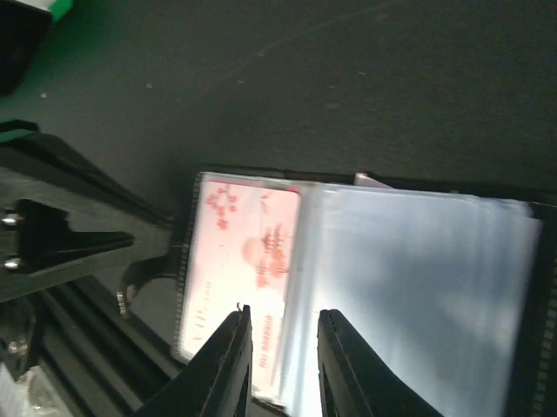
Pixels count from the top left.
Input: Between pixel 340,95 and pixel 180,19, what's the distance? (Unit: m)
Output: 0.122
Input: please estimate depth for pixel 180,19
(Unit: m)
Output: 0.201
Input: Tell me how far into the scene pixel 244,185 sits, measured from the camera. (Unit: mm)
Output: 159
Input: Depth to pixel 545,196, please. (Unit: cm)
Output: 10.1
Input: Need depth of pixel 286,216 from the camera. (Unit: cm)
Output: 14.4
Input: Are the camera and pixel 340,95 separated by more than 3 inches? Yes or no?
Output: yes
